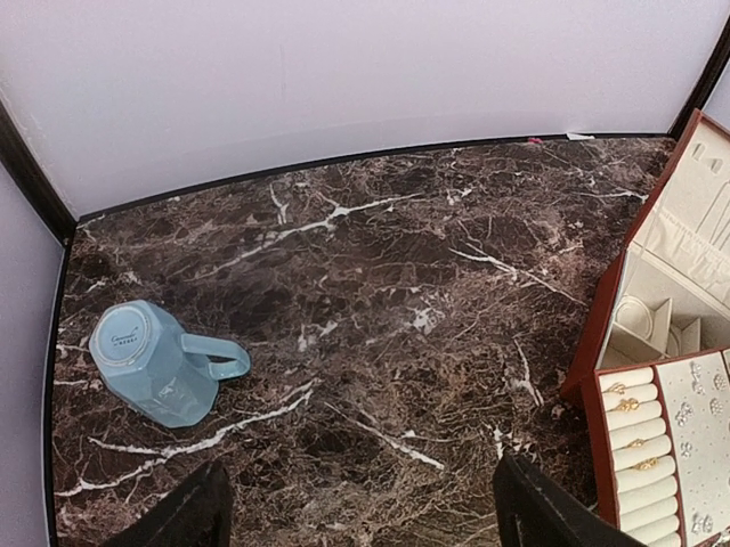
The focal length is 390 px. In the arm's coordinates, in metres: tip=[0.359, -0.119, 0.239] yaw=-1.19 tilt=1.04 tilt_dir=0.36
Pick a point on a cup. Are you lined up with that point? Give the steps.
Cup: at (154, 365)
Spot straight below the gripper: (352, 505)
Error right in the picture ≈ -0.137 m
Error up in the picture ≈ 0.078 m
Picture right, in the arm's axes = (cos(yaw), sin(yaw)) = (cos(-1.19), sin(-1.19)) = (0.372, -0.928)
Picture up, in the arm's axes = (-sin(yaw), cos(yaw)) = (0.928, 0.372)
Move = error right × picture right + error up × picture up = -0.137 × (0.372, -0.928) + 0.078 × (0.928, 0.372) = (0.021, 0.156) m
Target = tip + move = (0.359, -0.119) + (0.021, 0.156) = (0.380, 0.037) m
Distance to move = √(0.021² + 0.156²) = 0.157 m
Lined up (within 0.02 m)? 0.157 ≥ 0.02, so no
